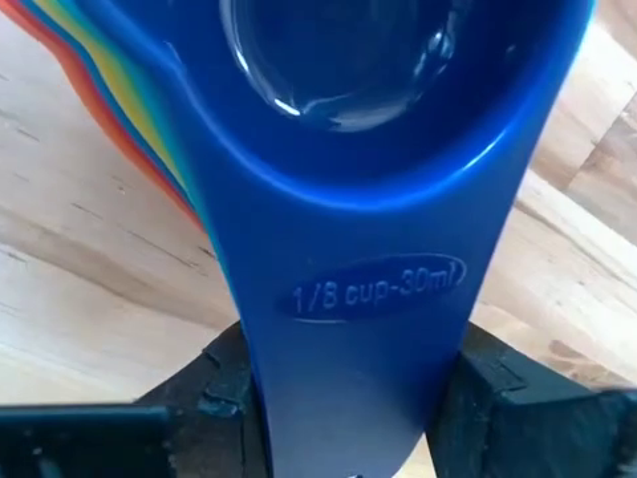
Q1. the camera and the blue top handle at 360,331 more than 4.8 in apart?
(a) No
(b) Yes
A1. (a)

Q2. How much farther from the camera is the point at 158,344 than the point at 271,282?
(a) 0.7 in
(b) 0.3 in
(c) 3.0 in
(d) 1.4 in
A2. (c)

Q3. From where this photo was taken, how far away is the point at 455,37?
(a) 4.6 in
(b) 2.6 in
A3. (b)

Q4. How far is the point at 271,282 located from the point at 76,130?
(a) 3.4 in
(b) 7.4 in
A4. (a)

Q5. Calculate the distance from the blue top handle at 360,331 to the point at 567,339.
(a) 27.8 in
(b) 9.3 in
(c) 16.1 in
(d) 5.4 in
A5. (d)

Q6. The point at 535,296: more than 10 in from the lens or not?
(a) Yes
(b) No
A6. (b)

Q7. what's the real distance the point at 158,344 to the point at 455,37
(a) 4.8 in
(b) 2.5 in
(c) 9.1 in
A7. (a)

